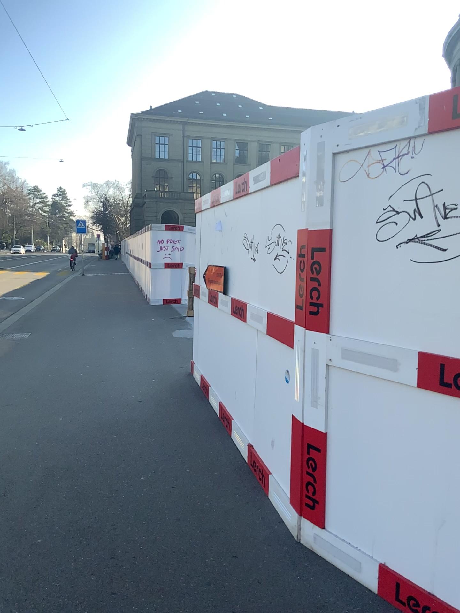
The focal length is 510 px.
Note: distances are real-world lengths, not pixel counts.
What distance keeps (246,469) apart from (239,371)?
2.49 ft

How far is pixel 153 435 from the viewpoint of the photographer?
412 centimetres

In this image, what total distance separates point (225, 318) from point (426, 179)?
261 centimetres

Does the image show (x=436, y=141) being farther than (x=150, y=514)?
No

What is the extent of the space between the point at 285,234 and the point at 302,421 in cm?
108

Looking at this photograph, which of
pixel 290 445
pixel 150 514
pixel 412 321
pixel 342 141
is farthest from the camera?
pixel 150 514

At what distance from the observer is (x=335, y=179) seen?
7.81ft

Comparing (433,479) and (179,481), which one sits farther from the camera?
(179,481)

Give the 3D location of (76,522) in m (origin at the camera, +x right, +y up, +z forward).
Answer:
(-0.85, -1.24, 2.84)

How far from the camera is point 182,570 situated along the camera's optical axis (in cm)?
241

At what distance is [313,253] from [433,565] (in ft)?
4.73

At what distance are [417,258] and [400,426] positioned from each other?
71 cm

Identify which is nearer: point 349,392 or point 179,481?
point 349,392

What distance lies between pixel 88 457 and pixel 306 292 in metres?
2.13

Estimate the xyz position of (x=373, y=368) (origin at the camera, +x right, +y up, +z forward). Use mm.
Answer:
(641, -306, 2246)

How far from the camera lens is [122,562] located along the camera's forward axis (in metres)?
2.47

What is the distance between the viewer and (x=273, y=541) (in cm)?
268

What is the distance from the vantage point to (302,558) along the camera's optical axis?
2.54m

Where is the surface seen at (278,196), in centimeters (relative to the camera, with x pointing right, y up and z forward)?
(30, 63, 311)

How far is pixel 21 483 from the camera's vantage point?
10.6ft

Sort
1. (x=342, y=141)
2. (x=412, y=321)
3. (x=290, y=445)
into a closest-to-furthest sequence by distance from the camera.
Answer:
(x=412, y=321) → (x=342, y=141) → (x=290, y=445)

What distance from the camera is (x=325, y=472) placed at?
8.32ft

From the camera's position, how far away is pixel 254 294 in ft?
11.7
